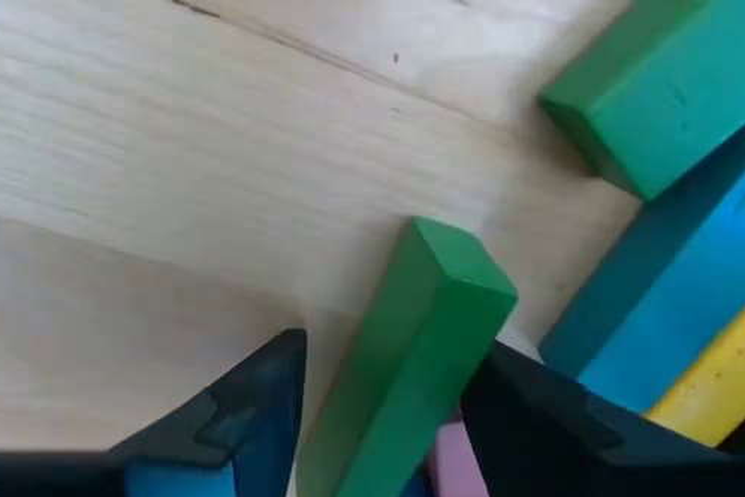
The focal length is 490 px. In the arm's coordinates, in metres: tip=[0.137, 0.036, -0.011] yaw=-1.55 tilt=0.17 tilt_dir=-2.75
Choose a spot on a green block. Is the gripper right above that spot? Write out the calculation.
Green block: at (445, 301)
Where the gripper would land: (383, 348)
Error right in the image ≈ 0.006 m
Error up in the image ≈ 0.027 m
Image right, in the arm's axes = (cos(yaw), sin(yaw)) = (cos(-1.55), sin(-1.55)) = (0.021, -1.000)
Image up, in the arm's axes = (-sin(yaw), cos(yaw)) = (1.000, 0.021)
Move = error right * image right + error up * image up = 0.006 * (0.021, -1.000) + 0.027 * (1.000, 0.021) = (0.027, -0.005) m
Target = tip + move = (0.137, 0.036) + (0.027, -0.005) = (0.164, 0.031) m
Distance to move = sqrt(0.027^2 + (-0.005)^2) = 0.027 m
Lined up (within 0.02 m)? 0.027 >= 0.02, so no
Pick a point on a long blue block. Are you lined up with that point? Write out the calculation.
Long blue block: at (706, 244)
Where the gripper would land: (383, 348)
Error right in the image ≈ 0.057 m
Error up in the image ≈ 0.031 m
Image right, in the arm's axes = (cos(yaw), sin(yaw)) = (cos(-1.55), sin(-1.55)) = (0.021, -1.000)
Image up, in the arm's axes = (-sin(yaw), cos(yaw)) = (1.000, 0.021)
Move = error right * image right + error up * image up = 0.057 * (0.021, -1.000) + 0.031 * (1.000, 0.021) = (0.032, -0.056) m
Target = tip + move = (0.137, 0.036) + (0.032, -0.056) = (0.169, -0.020) m
Distance to move = sqrt(0.032^2 + (-0.056)^2) = 0.064 m
Lined up (within 0.02 m)? 0.064 >= 0.02, so no
